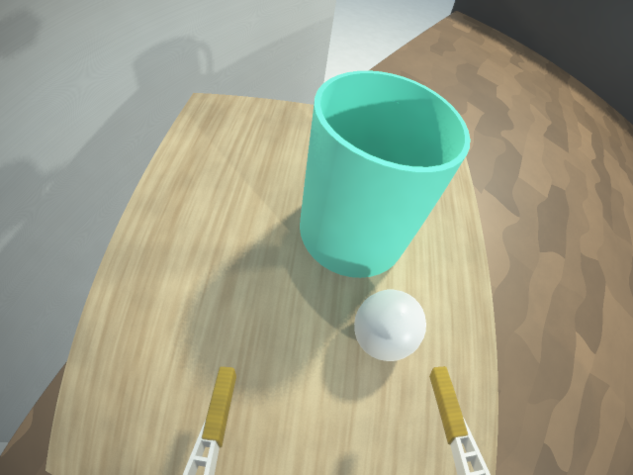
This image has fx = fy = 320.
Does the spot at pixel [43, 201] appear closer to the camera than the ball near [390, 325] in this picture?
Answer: no
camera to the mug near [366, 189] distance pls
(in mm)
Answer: 145 millimetres
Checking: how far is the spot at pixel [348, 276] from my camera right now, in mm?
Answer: 220 millimetres
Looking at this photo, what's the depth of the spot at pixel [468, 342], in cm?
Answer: 20 centimetres
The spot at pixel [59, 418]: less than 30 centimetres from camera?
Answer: yes
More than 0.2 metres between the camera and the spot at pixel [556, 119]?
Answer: yes
